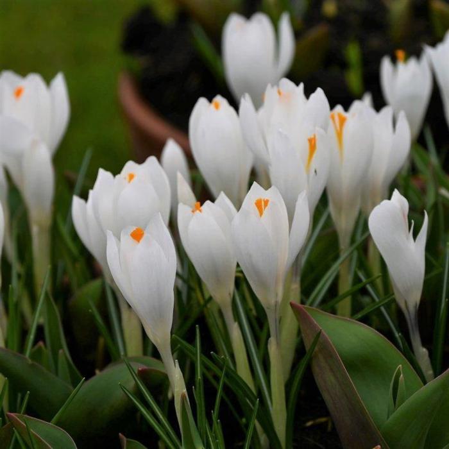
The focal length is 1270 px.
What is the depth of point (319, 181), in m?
0.513
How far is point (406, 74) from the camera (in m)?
0.646
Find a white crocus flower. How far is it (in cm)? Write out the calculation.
Position in the image: (269, 269)
Edges: (267, 190), (283, 446)
Size in the image = √((283 − 267)² + (446 − 190)²) = 256 px
Actual size ≈ 9.7 cm
Depth = focal length × actual size / size in the image = 1270 × 9.7 / 256 = 48.1 cm
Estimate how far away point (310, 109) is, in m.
0.520
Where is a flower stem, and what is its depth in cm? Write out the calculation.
Position in the image: (277, 378)
Edges: (272, 310), (282, 447)
Size in the image = √((282 − 272)² + (447 − 310)²) = 137 px
Actual size ≈ 5.5 cm
Depth = focal length × actual size / size in the image = 1270 × 5.5 / 137 = 51.0 cm
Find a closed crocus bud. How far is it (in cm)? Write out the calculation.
Position in the image: (403, 263)
Edges: (394, 191), (428, 380)
Size in the image = √((428 − 394)² + (380 − 191)²) = 192 px
Actual size ≈ 7.5 cm
Depth = focal length × actual size / size in the image = 1270 × 7.5 / 192 = 49.6 cm
